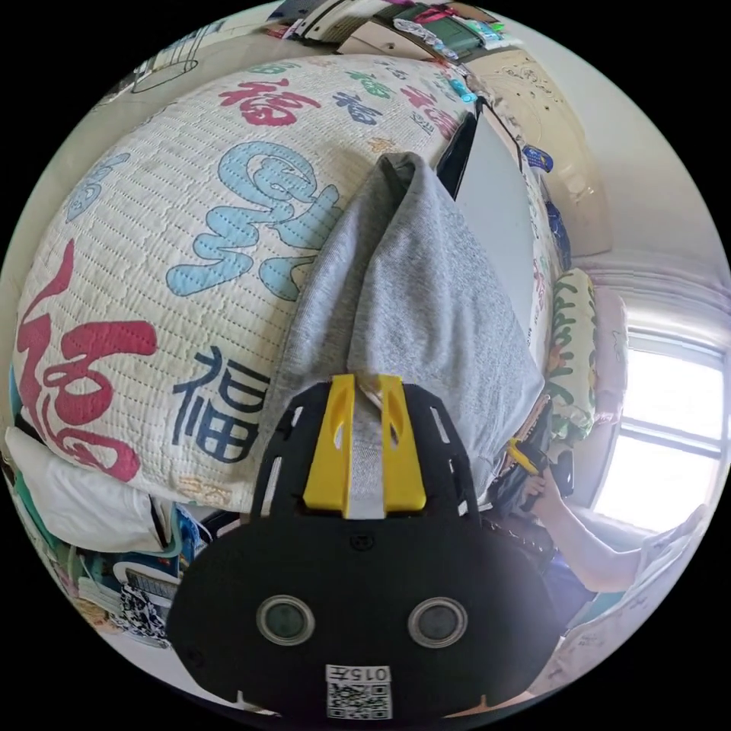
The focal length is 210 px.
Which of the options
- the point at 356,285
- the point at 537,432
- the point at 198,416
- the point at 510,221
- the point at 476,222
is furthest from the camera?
the point at 537,432

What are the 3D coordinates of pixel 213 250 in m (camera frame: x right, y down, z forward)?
(-0.140, -0.111, 0.144)

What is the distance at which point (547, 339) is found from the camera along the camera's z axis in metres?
1.004

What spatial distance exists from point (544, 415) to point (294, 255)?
1.063 metres

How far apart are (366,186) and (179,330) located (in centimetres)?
26.4

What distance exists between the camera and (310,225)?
19.9 centimetres

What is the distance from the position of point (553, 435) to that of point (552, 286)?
102.0 centimetres

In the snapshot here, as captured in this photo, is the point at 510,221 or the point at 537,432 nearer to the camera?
the point at 510,221

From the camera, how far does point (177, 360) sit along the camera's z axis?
0.138 m

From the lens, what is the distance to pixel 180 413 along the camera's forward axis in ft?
0.480

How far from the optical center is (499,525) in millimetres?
872

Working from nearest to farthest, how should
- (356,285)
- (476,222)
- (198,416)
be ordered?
1. (198,416)
2. (356,285)
3. (476,222)

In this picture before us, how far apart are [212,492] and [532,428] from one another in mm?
1039

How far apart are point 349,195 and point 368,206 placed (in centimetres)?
3.1

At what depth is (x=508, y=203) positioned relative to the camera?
0.506 meters

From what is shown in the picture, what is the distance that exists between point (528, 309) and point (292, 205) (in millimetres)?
785

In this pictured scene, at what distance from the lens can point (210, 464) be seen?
0.567 feet

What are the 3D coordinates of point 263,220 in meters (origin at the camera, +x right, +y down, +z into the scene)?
(-0.106, -0.154, 0.167)

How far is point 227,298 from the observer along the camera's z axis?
0.534ft

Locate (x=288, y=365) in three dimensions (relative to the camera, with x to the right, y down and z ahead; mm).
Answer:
(-75, -7, 193)

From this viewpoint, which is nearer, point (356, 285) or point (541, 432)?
point (356, 285)

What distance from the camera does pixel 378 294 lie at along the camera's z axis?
221 millimetres

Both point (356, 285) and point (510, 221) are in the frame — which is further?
point (510, 221)
